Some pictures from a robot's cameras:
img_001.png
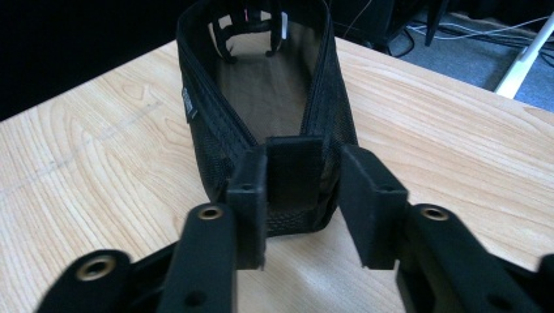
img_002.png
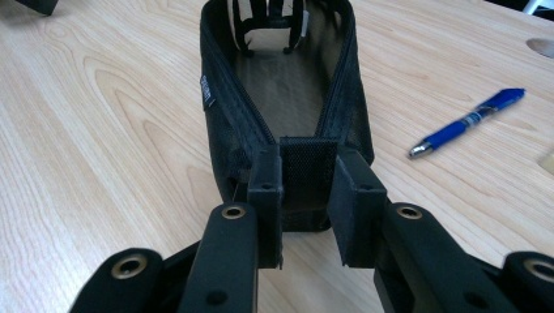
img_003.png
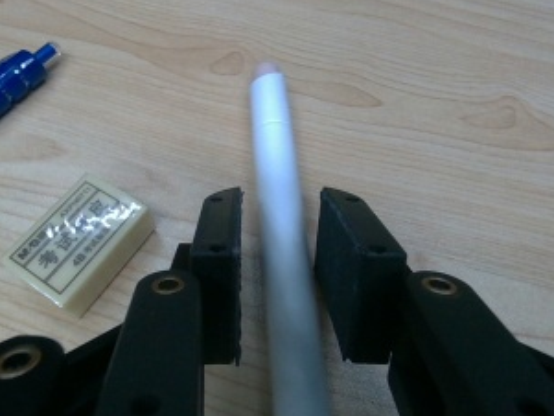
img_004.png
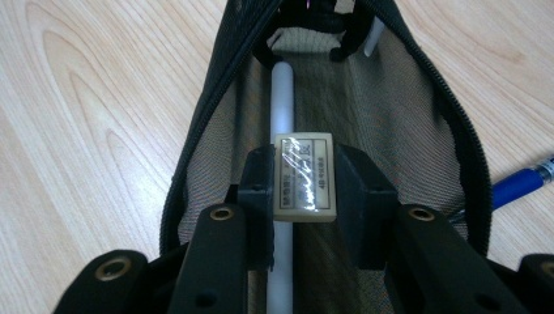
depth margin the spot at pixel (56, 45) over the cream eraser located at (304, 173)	0.08 meters
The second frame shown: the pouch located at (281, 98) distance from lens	0.24 meters
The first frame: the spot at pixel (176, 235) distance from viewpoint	0.16 meters
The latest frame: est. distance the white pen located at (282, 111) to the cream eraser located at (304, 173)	0.06 meters
